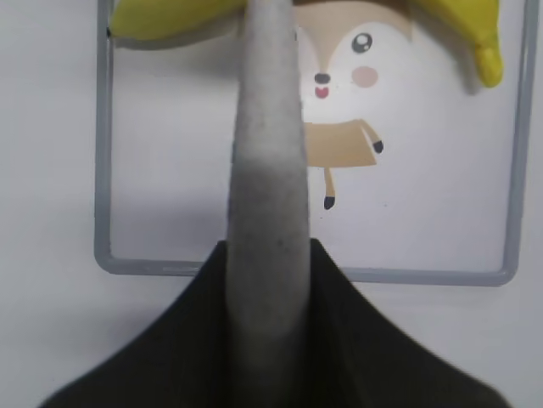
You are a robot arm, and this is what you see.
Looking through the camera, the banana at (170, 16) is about 18.5 centimetres away.
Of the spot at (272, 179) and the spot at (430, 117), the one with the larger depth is the spot at (430, 117).
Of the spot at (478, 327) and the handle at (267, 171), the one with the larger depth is the spot at (478, 327).
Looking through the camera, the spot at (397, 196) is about 21.9 centimetres away.
